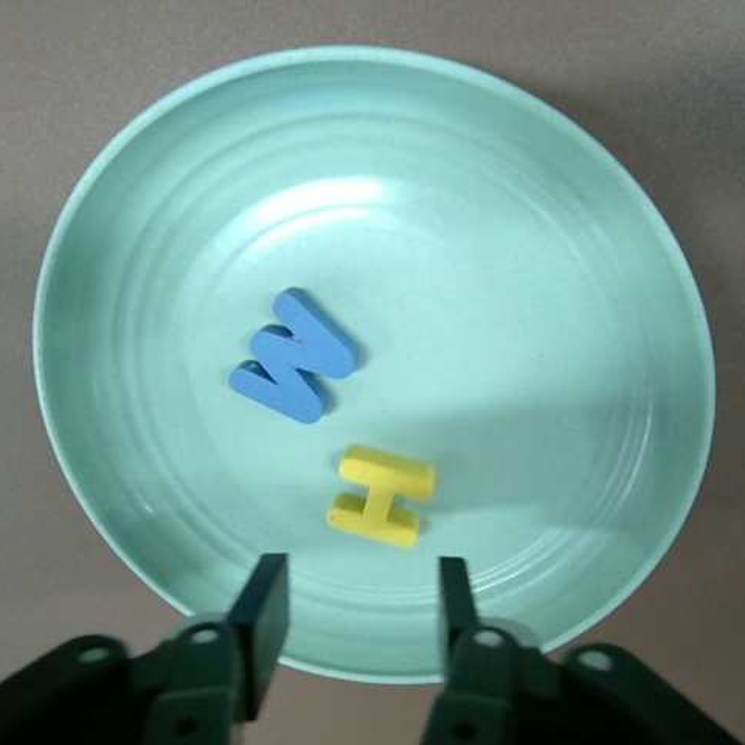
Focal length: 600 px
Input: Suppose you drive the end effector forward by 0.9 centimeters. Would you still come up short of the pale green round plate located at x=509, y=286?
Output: Yep.
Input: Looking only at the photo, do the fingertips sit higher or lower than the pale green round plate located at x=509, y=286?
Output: In the photo, the fingertips appear lower than the pale green round plate located at x=509, y=286.
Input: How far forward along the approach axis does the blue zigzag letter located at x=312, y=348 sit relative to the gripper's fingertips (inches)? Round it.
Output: 1 inch.
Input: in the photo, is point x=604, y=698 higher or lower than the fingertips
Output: In the photo, point x=604, y=698 appears lower than the fingertips.
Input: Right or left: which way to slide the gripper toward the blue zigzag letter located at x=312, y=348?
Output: Left.
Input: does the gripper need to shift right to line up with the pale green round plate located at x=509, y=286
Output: Yep.
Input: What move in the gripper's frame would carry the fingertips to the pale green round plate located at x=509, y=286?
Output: It's 4.3 centimeters right, 8.8 centimeters up and 2.0 centimeters forward.
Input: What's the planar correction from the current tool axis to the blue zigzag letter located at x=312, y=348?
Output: The alignment correction needed for the blue zigzag letter located at x=312, y=348 in the tool frame is 1.6 centimeters left and 7.0 centimeters up.
